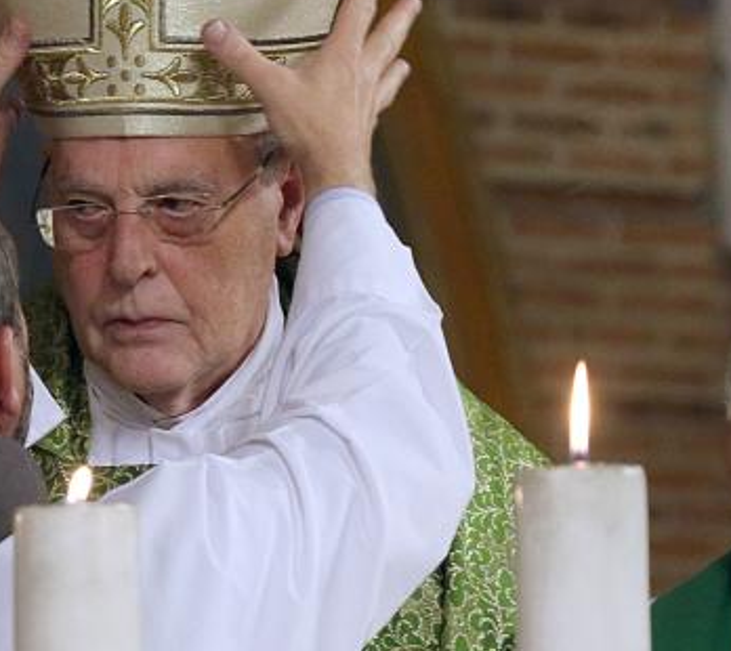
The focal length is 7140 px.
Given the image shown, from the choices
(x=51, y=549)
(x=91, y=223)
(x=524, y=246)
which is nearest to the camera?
(x=51, y=549)

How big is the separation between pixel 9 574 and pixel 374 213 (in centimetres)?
85

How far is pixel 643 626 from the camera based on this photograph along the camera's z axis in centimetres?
348

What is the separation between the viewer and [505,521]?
6883 millimetres

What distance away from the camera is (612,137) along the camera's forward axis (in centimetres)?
1800

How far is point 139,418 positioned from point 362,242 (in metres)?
1.63

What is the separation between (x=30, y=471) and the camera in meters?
4.77

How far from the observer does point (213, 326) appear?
22.2ft

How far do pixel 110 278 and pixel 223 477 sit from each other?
73.9 inches

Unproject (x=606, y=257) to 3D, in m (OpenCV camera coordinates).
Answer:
(0.60, -0.17, 17.94)

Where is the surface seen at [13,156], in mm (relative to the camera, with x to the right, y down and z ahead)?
(-819, -394, 16607)

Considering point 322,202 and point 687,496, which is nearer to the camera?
point 322,202

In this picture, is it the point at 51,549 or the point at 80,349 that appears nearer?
the point at 51,549

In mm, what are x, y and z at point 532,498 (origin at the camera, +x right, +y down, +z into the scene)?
(81, 84, 3453)

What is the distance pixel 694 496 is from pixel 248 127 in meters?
11.2

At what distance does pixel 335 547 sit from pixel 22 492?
11.4 inches

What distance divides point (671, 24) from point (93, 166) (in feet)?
37.7

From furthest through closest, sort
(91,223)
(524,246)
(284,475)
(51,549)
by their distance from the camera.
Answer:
(524,246), (91,223), (284,475), (51,549)

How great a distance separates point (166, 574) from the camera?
4.66m

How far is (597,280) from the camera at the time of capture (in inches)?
706

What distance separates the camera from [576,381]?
385 cm

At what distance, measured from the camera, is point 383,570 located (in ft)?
16.4

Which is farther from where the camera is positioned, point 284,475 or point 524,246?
point 524,246
